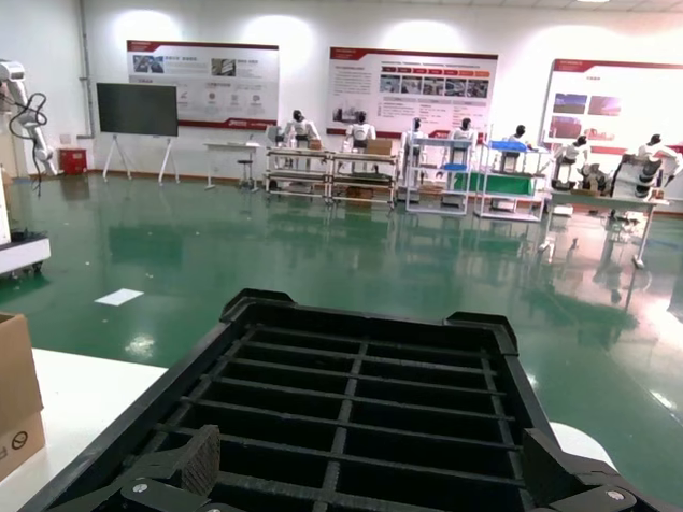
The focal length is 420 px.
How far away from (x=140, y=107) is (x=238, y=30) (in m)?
1.915

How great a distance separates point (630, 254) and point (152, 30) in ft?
23.594

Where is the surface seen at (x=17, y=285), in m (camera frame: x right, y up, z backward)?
(-2.159, -0.198, -2.792)

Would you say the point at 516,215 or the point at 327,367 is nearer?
the point at 327,367

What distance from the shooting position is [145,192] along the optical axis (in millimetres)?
6180

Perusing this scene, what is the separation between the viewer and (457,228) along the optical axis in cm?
521.0

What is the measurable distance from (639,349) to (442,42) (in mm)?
5195

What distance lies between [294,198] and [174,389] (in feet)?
20.017

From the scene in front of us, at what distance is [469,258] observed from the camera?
13.236 ft

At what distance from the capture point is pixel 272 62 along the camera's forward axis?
635.4 centimetres

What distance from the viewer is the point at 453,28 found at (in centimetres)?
607.3

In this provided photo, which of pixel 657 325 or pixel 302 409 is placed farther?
pixel 657 325

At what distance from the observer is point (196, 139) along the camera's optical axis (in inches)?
265.79

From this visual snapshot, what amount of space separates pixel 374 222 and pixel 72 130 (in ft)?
16.867

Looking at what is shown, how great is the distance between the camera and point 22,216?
4.519 metres

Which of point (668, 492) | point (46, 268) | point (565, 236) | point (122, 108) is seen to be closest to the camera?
point (668, 492)

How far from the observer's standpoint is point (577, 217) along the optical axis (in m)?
6.335

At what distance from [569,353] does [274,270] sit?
2.123m

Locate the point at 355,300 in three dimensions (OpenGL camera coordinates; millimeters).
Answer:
(95, -302, -2859)

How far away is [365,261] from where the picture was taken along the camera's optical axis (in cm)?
370.1

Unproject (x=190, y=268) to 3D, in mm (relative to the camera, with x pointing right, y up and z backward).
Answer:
(-1184, -98, -3320)

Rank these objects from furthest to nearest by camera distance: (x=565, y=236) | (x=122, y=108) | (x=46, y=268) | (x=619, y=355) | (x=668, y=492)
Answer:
(x=122, y=108) → (x=565, y=236) → (x=46, y=268) → (x=619, y=355) → (x=668, y=492)

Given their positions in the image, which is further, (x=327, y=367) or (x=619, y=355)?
(x=619, y=355)
